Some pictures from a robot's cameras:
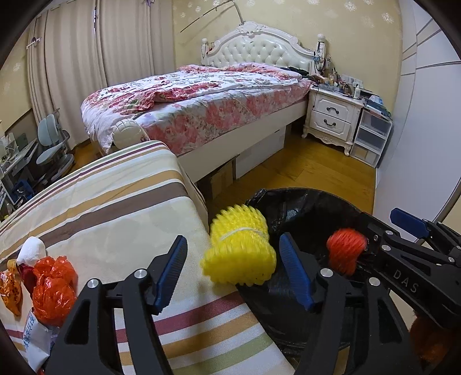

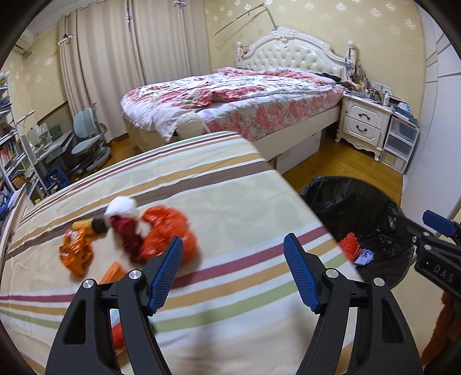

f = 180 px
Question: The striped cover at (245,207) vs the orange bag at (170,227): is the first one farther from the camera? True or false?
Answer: True.

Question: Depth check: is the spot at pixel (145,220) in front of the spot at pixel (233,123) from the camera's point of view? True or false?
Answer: True.

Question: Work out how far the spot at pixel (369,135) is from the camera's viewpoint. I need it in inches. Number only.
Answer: 49.3

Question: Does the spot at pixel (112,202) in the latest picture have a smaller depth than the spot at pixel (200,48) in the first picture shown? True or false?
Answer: True.

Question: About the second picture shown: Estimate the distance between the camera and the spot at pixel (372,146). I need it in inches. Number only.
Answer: 50.8

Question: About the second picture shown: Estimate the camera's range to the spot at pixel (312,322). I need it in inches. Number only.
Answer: 4.3

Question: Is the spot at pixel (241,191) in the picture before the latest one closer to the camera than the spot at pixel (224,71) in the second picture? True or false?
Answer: True.

